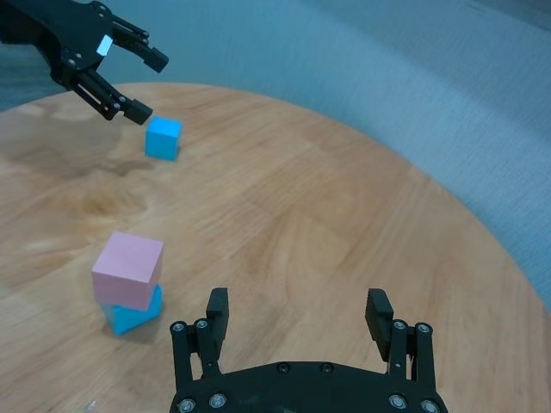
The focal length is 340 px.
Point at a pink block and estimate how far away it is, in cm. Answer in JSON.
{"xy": [126, 268], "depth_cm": 18.3}
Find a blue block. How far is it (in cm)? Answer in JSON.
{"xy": [164, 131], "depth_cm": 33.8}
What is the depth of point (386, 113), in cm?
52.2
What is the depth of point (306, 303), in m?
0.27
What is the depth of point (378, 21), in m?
0.49
